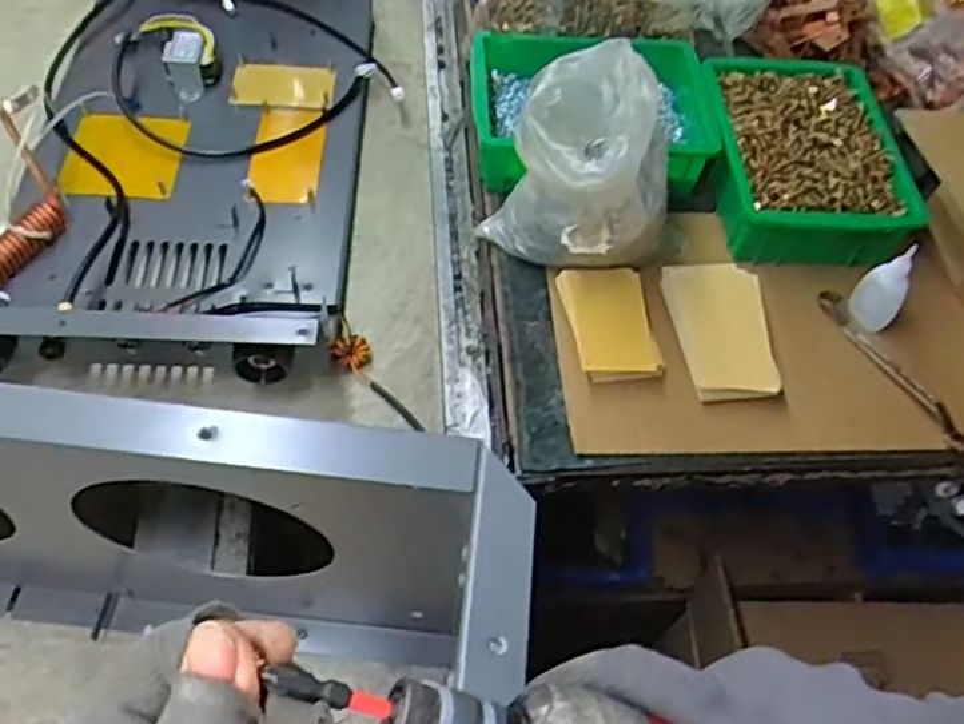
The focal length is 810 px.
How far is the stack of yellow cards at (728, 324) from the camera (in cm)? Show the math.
Opposite edges: (705, 264), (736, 400)
Real size ≈ 12.7 cm
Apparent size = √((736 - 705)² + (400 - 264)²) = 139 px
Depth = focal length · real size / apparent size = 810 · 12.7 / 139 = 74.0 cm
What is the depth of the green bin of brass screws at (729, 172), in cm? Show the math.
Opposite edges: (716, 205), (927, 205)
Real size ≈ 22.1 cm
Apparent size = 927 - 716 = 211 px
Depth = focal length · real size / apparent size = 810 · 22.1 / 211 = 84.8 cm
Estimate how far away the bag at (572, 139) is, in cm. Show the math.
Opposite edges: (600, 42), (600, 268)
Real size ≈ 20.3 cm
Apparent size = 268 - 42 = 226 px
Depth = focal length · real size / apparent size = 810 · 20.3 / 226 = 72.8 cm
